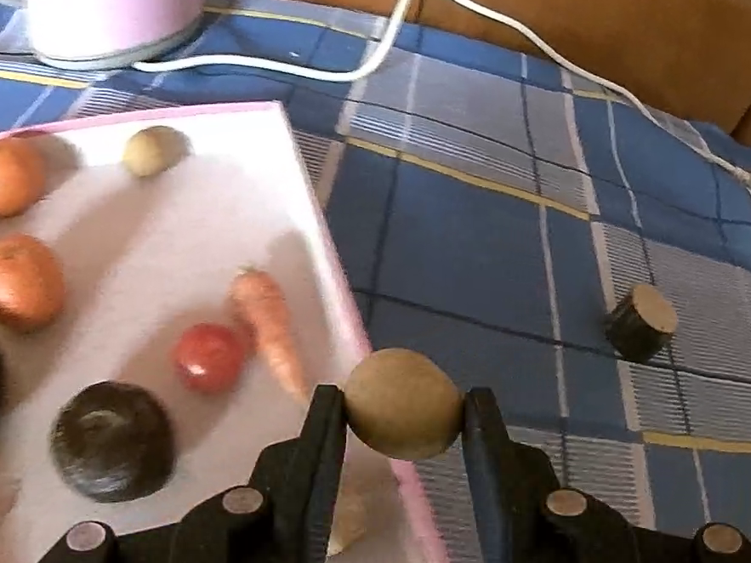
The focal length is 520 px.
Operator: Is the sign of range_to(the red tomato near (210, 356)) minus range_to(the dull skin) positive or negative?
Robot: positive
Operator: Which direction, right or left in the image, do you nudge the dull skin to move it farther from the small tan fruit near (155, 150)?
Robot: right
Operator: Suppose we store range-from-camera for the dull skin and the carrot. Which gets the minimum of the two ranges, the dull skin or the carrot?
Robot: the dull skin
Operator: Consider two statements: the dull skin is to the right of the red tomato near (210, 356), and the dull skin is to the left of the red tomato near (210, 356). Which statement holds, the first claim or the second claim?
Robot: the first claim
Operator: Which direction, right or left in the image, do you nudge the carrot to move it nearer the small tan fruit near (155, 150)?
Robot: left
